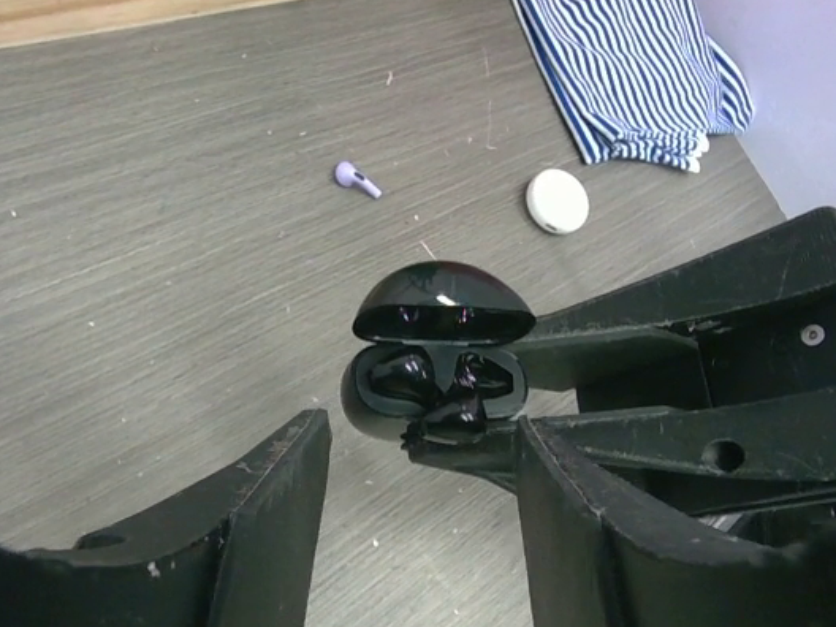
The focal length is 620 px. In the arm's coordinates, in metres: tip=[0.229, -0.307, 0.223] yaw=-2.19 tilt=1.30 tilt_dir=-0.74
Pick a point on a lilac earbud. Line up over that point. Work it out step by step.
Lilac earbud: pixel (355, 178)
Going straight down, the gripper lands at: (410, 431)
Offset right in the picture ≈ 0.030 m, after correcting for the viewing angle (in raw pixels, the point is left of the landing spot)
Offset up in the picture ≈ 0.213 m
Picture right, in the arm's axes = (cos(yaw), sin(yaw)) = (cos(-2.19), sin(-2.19)) = (-0.580, -0.814)
Picture up, in the arm's axes = (-sin(yaw), cos(yaw)) = (0.814, -0.580)
Move = offset right * picture right + offset up * picture up = 0.030 * (-0.580, -0.814) + 0.213 * (0.814, -0.580) = (0.156, -0.148) m
Target = tip + move = (0.229, -0.307) + (0.156, -0.148) = (0.385, -0.455) m
Distance to move = sqrt(0.156^2 + (-0.148)^2) = 0.215 m
Lined up to begin with (within 0.02 m)? 0.215 >= 0.02, so no
